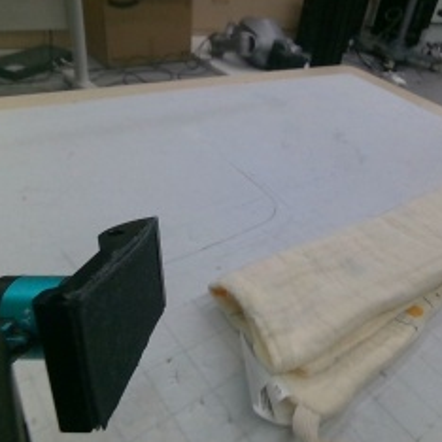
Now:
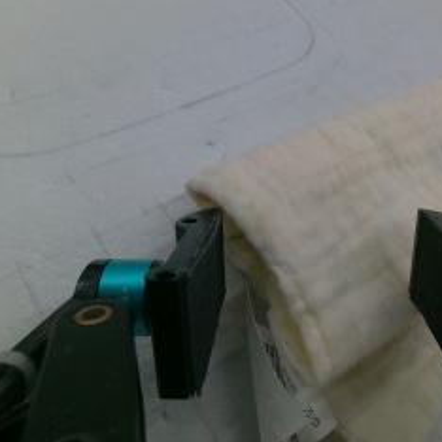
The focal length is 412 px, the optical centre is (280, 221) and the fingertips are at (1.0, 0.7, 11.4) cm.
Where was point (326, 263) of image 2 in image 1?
[281, 315]
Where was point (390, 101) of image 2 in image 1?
[318, 239]
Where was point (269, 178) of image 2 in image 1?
[251, 277]
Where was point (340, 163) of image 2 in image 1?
[289, 270]
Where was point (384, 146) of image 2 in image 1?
[313, 262]
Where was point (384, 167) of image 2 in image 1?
[313, 272]
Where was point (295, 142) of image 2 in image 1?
[265, 261]
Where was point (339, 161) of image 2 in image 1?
[288, 269]
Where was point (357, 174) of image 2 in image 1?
[298, 275]
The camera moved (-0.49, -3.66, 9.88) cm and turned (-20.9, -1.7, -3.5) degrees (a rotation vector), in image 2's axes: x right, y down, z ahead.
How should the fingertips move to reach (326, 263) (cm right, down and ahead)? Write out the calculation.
In image 1: (281, 315)
Lens distortion: small
Without the rotation = (281, 315) rotated by (20.9, 1.7, 3.5) degrees = (292, 163)
Parallax in y = 163 - 263 = -100 px
Pixels from centre = 163 - 221 = -58 px
Depth = (focal length * move down - pixels from centre * move ahead) / parallax = (412 * (-3.66) - (-58) * 9.88) / (-100) = (-1507.92 - (-573.04)) / (-100) = -934.88 / (-100) = 9.3 cm
Right of the camera = (x - centre x) * depth / focal length = (326 - 280) * 9.3 / 412 = 1.0 cm
Down from the camera = (y - centre y) * depth / focal length = (263 - 221) * 9.3 / 412 = 0.9 cm
From the fingertips = (right, down, depth) - fingertips = (1.0, 0.9, 9.3) - (1.0, 0.7, 11.4) = (0.0, 0.2, -2.1) cm
Between the fingers? yes
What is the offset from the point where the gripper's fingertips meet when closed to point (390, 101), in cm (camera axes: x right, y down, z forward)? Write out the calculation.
In image 1: (318, 239)
Lens distortion: small
Without the rotation = (318, 239) rotated by (20.9, 1.7, 3.5) degrees = (336, 87)
Parallax in x = 336 - 390 = -54 px
Pixels from centre = 336 - 280 = 56 px
Depth = (focal length * move right - pixels from centre * move ahead) / parallax = (412 * (-0.49) - 56 * 9.88) / (-54) = (-201.88 - 553.28) / (-54) = -755.16 / (-54) = 14.0 cm
Right of the camera = (x - centre x) * depth / focal length = (390 - 280) * 14.0 / 412 = 3.7 cm
Down from the camera = (y - centre y) * depth / focal length = (101 - 221) * 14.0 / 412 = -4.1 cm
From the fingertips = (right, down, depth) - fingertips = (3.7, -4.1, 14.0) - (1.0, 0.7, 11.4) = (2.7, -4.8, 2.6) cm
Between the fingers? no
